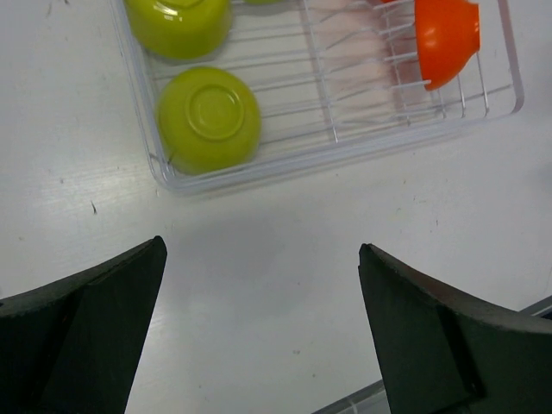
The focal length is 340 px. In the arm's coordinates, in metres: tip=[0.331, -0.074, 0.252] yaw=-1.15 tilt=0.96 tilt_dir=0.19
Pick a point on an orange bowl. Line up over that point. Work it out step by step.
Orange bowl: at (447, 25)
Going straight down, the gripper lands at: (203, 233)
Offset right in the image ~ 0.228 m
Offset up in the image ~ 0.216 m
Image right, in the arm's axes = (cos(yaw), sin(yaw)) = (cos(-1.15), sin(-1.15)) = (0.408, -0.913)
Image up, in the arm's axes = (-sin(yaw), cos(yaw)) = (0.913, 0.408)
Move = offset right * image right + offset up * image up = 0.228 * (0.408, -0.913) + 0.216 * (0.913, 0.408) = (0.290, -0.120) m
Goal = tip + move = (0.331, -0.074) + (0.290, -0.120) = (0.621, -0.194) m
Distance to move = sqrt(0.290**2 + (-0.120)**2) = 0.314 m
Lined up before moving (within 0.02 m)? 0.314 >= 0.02, so no
